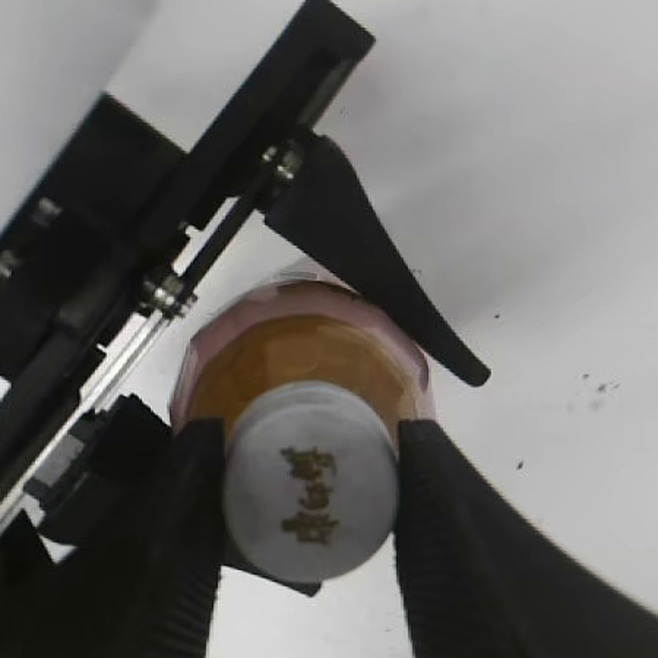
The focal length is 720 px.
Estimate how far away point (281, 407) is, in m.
0.110
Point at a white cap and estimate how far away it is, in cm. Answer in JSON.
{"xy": [312, 478], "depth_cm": 11.0}
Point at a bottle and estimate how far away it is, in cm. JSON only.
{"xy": [341, 369], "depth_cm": 13.8}
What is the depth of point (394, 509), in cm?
11.0
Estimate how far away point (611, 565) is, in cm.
33.6
